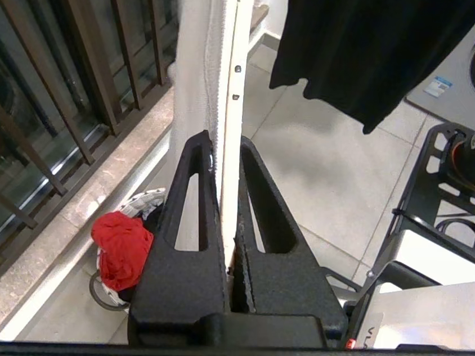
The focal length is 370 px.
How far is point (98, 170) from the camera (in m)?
1.192
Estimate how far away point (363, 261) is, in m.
1.241
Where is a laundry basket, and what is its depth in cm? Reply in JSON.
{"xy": [146, 200], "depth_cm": 111.2}
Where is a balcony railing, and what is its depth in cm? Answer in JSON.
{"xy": [1, 48], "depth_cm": 71.5}
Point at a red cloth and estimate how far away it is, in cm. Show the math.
Location: (121, 235)
Edges: (105, 284), (128, 217)
Size in pixels = sqrt((128 - 105)**2 + (284 - 217)**2) = 71 px
True size ~ 18.8 cm
Distance = focal length * true size / size in pixels = 370 * 18.8 / 71 = 98.0 cm
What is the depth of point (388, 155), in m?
1.485
